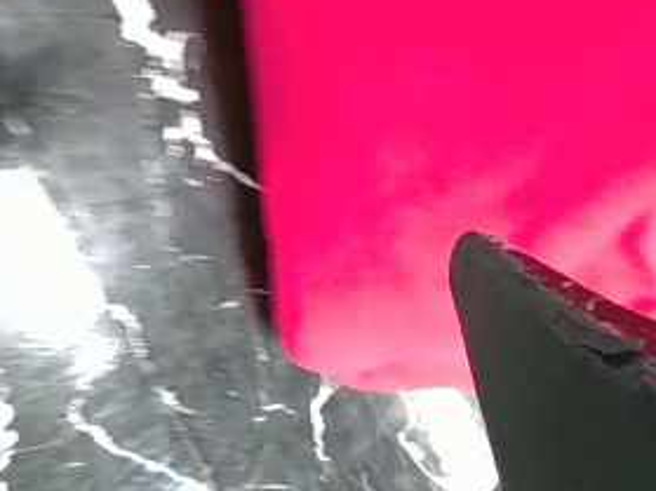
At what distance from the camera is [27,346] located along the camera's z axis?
24.1 centimetres

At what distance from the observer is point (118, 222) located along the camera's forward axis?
0.808 feet

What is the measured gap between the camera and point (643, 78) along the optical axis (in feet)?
0.653

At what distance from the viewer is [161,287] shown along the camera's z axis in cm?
25.9

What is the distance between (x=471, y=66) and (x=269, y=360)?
0.119m

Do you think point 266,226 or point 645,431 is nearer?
point 645,431

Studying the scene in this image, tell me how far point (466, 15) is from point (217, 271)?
0.106 metres

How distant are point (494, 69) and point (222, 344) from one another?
0.118m

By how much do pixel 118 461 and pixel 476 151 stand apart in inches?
5.32

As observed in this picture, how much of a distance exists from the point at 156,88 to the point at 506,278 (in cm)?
14.0

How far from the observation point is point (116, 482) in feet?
0.880

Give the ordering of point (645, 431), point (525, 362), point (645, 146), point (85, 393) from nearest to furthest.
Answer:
point (645, 431) < point (525, 362) < point (645, 146) < point (85, 393)

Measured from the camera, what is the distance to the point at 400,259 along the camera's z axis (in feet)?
0.799

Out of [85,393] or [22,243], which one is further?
[85,393]

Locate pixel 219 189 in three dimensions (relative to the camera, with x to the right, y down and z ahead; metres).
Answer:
(-0.031, -0.016, 0.262)

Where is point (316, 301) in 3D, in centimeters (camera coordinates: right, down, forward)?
(-0.4, 1.5, 26.1)

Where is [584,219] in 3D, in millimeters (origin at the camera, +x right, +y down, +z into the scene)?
(59, -7, 222)

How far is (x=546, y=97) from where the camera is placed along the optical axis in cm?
20.9

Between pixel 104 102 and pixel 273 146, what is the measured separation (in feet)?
0.153

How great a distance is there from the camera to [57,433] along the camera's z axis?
0.253m

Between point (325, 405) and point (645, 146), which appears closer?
point (645, 146)

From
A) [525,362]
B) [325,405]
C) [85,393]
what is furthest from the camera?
[325,405]

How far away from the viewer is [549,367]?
0.116 m
